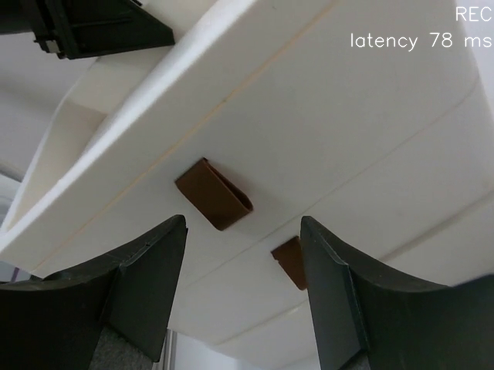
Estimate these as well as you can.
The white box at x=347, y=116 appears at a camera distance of 13.8 cm.
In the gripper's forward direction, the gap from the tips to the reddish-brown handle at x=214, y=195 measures 0.8 cm.
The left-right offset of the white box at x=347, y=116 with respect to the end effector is 4.8 cm right.
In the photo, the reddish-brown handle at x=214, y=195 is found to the left of the gripper.
